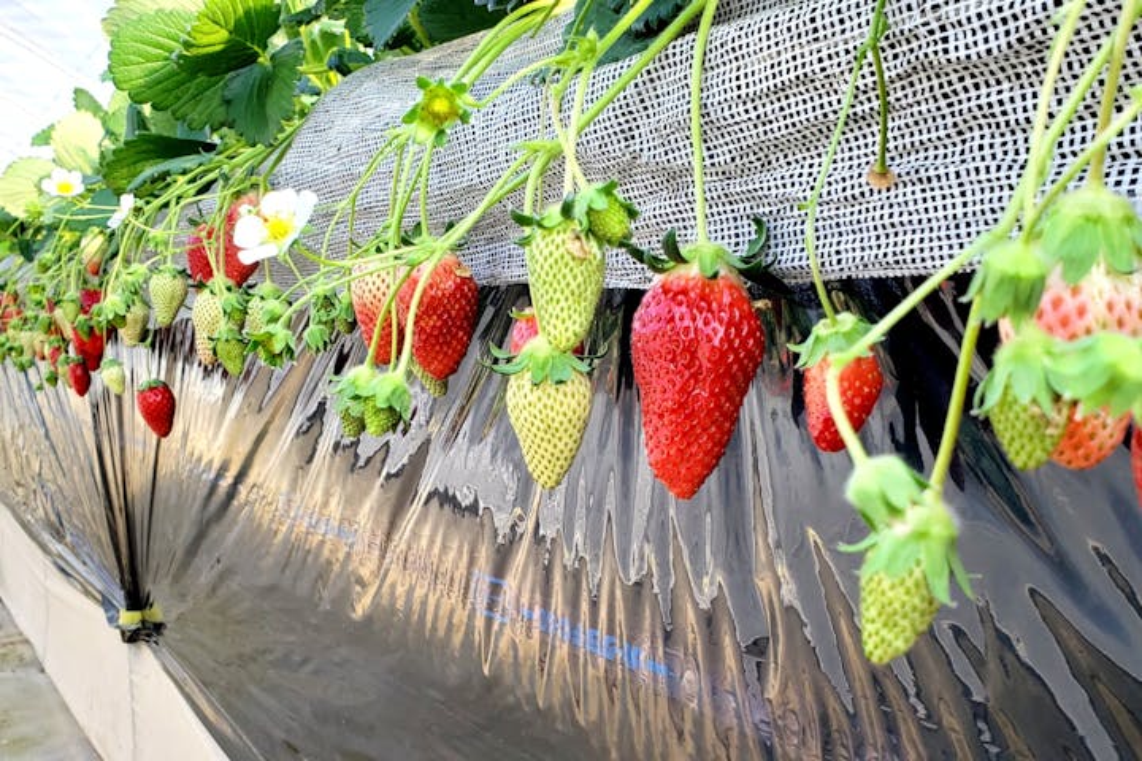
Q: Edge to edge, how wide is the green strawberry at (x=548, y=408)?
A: 20 millimeters.
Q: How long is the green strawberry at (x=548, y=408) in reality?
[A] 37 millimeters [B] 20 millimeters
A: A
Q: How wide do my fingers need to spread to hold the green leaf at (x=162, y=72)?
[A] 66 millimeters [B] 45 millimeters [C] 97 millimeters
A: A
